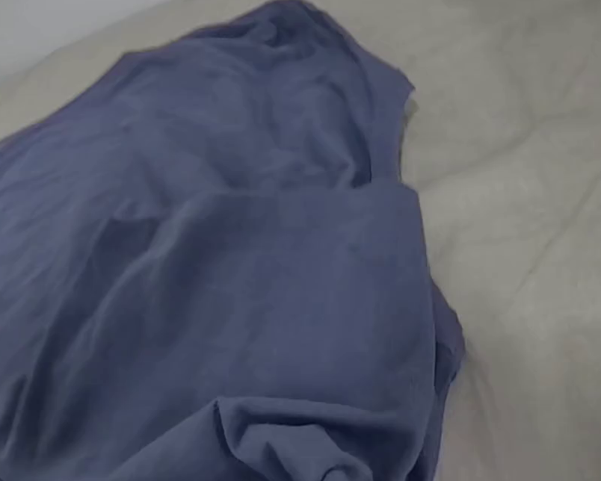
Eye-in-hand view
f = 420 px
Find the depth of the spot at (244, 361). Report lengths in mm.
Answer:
168 millimetres
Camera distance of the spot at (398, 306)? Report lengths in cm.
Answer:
15.5 centimetres
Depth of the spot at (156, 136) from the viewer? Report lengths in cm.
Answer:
31.0 centimetres
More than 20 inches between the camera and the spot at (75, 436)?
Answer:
no
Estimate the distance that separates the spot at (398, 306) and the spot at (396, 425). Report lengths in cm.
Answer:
4.7 centimetres
